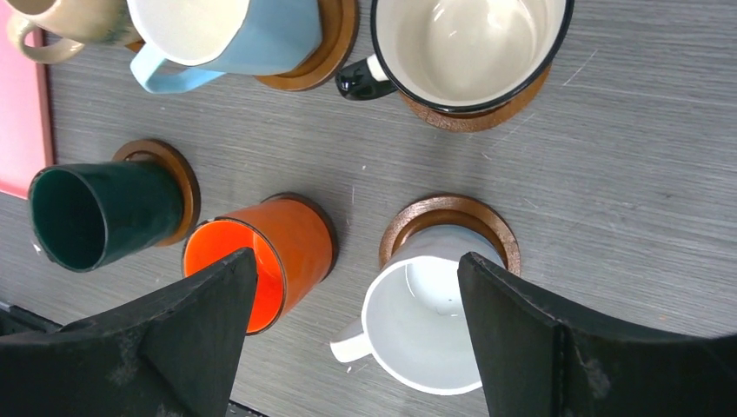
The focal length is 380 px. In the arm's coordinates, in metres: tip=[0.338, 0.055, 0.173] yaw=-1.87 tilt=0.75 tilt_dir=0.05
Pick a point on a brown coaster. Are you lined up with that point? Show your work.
Brown coaster: at (147, 149)
Where the gripper would land, going straight down: (417, 202)
Gap right in the picture ≈ -0.264 m
Gap up in the picture ≈ 0.040 m
Picture right, in the arm's axes = (cos(yaw), sin(yaw)) = (cos(-1.87), sin(-1.87)) = (-0.295, -0.956)
Picture up, in the arm's axes = (-sin(yaw), cos(yaw)) = (0.956, -0.295)
Move = gap right × picture right + gap up × picture up = -0.264 × (-0.295, -0.956) + 0.040 × (0.956, -0.295) = (0.116, 0.241) m
New position = tip + move = (0.338, 0.055) + (0.116, 0.241) = (0.454, 0.296) m
Length of the move = √(0.116² + 0.241²) = 0.267 m
Lined up (within 0.02 m)? 0.267 ≥ 0.02, so no
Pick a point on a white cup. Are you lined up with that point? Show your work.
White cup: at (410, 329)
Where the gripper would land, going straight down: (417, 202)
Gap right in the picture ≈ 0.003 m
Gap up in the picture ≈ -0.086 m
Picture right, in the arm's axes = (cos(yaw), sin(yaw)) = (cos(-1.87), sin(-1.87)) = (-0.295, -0.956)
Picture up, in the arm's axes = (-sin(yaw), cos(yaw)) = (0.956, -0.295)
Move = gap right × picture right + gap up × picture up = 0.003 × (-0.295, -0.956) + (-0.086) × (0.956, -0.295) = (-0.083, 0.023) m
New position = tip + move = (0.338, 0.055) + (-0.083, 0.023) = (0.255, 0.078) m
Length of the move = √((-0.083)² + 0.023²) = 0.086 m
Lined up (within 0.02 m)? 0.086 ≥ 0.02, so no
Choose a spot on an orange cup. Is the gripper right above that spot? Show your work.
Orange cup: at (282, 228)
Where the gripper would land, going straight down: (417, 202)
Gap right in the picture ≈ -0.086 m
Gap up in the picture ≈ -0.014 m
Picture right, in the arm's axes = (cos(yaw), sin(yaw)) = (cos(-1.87), sin(-1.87)) = (-0.295, -0.956)
Picture up, in the arm's axes = (-sin(yaw), cos(yaw)) = (0.956, -0.295)
Move = gap right × picture right + gap up × picture up = -0.086 × (-0.295, -0.956) + (-0.014) × (0.956, -0.295) = (0.012, 0.086) m
New position = tip + move = (0.338, 0.055) + (0.012, 0.086) = (0.350, 0.141) m
Length of the move = √(0.012² + 0.086²) = 0.087 m
Lined up (within 0.02 m)? 0.087 ≥ 0.02, so no
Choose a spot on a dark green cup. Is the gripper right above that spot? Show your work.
Dark green cup: at (106, 206)
Where the gripper would land, going straight down: (417, 202)
Gap right in the picture ≈ -0.231 m
Gap up in the picture ≈ -0.002 m
Picture right, in the arm's axes = (cos(yaw), sin(yaw)) = (cos(-1.87), sin(-1.87)) = (-0.295, -0.956)
Picture up, in the arm's axes = (-sin(yaw), cos(yaw)) = (0.956, -0.295)
Move = gap right × picture right + gap up × picture up = -0.231 × (-0.295, -0.956) + (-0.002) × (0.956, -0.295) = (0.066, 0.221) m
New position = tip + move = (0.338, 0.055) + (0.066, 0.221) = (0.404, 0.276) m
Length of the move = √(0.066² + 0.221²) = 0.231 m
Lined up (within 0.02 m)? 0.231 ≥ 0.02, so no
